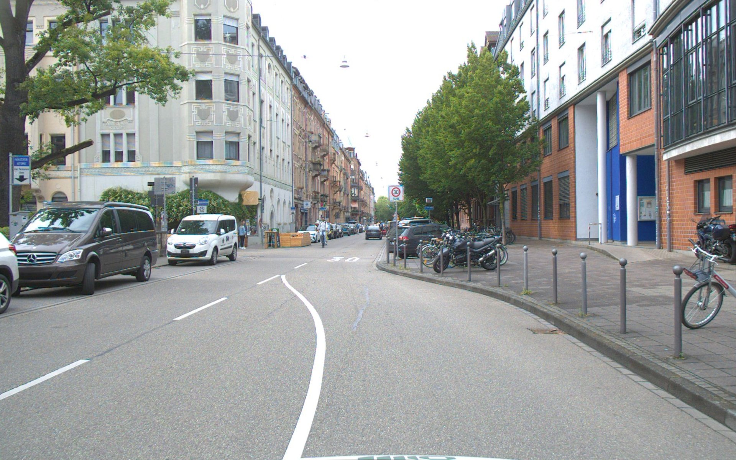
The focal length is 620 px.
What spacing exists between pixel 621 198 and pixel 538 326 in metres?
19.4

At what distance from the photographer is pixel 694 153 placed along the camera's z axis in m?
19.0

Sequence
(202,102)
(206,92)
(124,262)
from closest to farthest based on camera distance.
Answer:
(124,262)
(202,102)
(206,92)

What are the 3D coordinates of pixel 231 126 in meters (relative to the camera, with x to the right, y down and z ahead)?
(-9.29, -6.18, 40.32)

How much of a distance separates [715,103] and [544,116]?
2277 cm

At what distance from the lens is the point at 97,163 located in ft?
134

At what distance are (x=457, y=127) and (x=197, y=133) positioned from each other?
56.7ft

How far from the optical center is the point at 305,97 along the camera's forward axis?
73.4 metres

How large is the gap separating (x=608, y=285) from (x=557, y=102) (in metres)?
24.2

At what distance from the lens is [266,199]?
167 ft

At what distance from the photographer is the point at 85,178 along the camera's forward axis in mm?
40824

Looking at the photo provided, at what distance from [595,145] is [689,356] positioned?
27935 mm

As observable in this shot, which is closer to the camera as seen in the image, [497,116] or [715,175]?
[715,175]

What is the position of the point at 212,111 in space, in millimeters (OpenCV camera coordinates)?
(-10357, -7023, 39709)

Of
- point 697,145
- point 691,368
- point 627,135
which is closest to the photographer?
point 691,368

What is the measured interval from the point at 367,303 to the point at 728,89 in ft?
34.9

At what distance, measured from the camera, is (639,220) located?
26.9 meters

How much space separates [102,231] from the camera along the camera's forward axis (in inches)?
546

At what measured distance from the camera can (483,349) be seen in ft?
25.7

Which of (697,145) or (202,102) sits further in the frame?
(202,102)

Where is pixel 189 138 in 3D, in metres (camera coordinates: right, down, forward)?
(-11.84, -5.39, 39.74)

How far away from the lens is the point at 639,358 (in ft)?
22.2

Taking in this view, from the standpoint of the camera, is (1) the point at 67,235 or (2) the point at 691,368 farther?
(1) the point at 67,235
